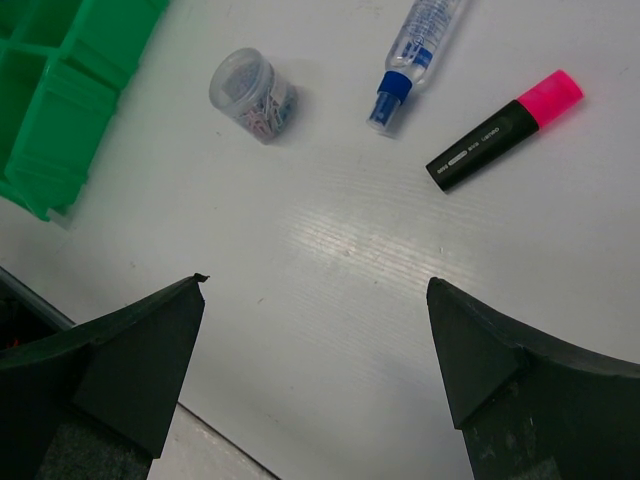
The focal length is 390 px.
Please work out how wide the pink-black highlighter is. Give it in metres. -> 0.024 meters
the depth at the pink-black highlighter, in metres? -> 0.247 meters
